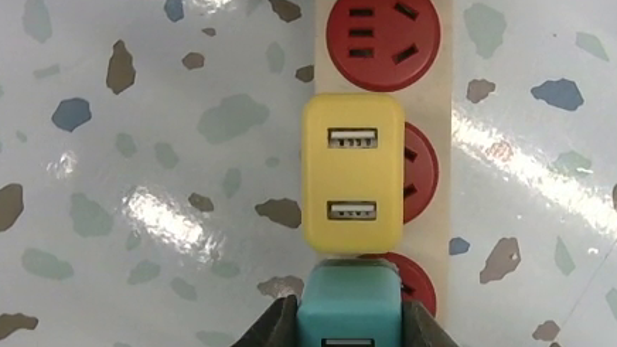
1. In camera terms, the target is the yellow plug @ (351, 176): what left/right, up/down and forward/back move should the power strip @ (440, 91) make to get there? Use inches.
1.1 in to the left, 1.3 in down, 1.7 in back
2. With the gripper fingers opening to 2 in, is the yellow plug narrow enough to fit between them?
yes
